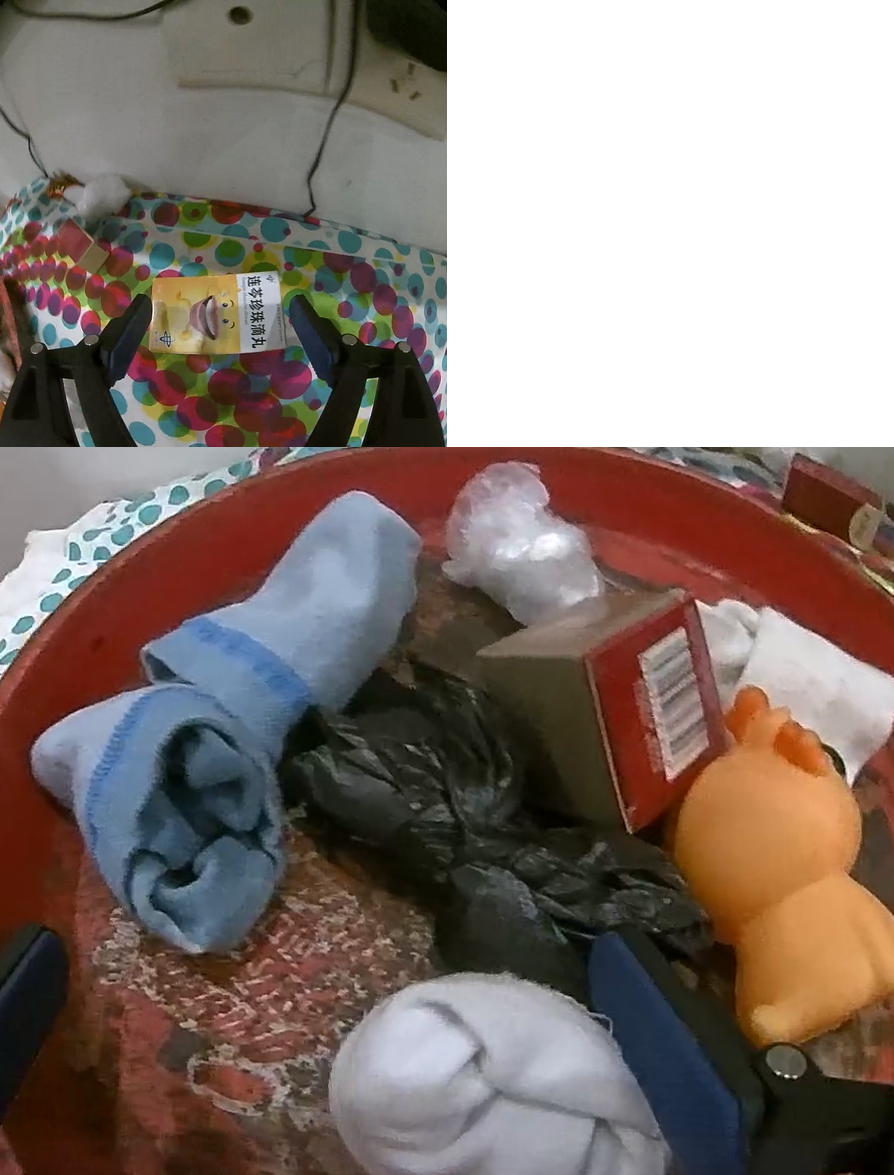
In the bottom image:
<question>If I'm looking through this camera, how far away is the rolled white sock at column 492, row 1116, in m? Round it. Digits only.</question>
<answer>0.09</answer>
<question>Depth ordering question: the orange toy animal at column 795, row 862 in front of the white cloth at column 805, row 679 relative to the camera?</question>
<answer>Yep.</answer>
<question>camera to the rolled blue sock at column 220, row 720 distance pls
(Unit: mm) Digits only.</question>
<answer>118</answer>
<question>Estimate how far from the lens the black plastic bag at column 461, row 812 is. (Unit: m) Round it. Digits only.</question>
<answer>0.13</answer>
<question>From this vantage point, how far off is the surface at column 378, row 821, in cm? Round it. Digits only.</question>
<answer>14</answer>
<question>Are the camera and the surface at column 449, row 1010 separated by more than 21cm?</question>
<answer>Nope.</answer>
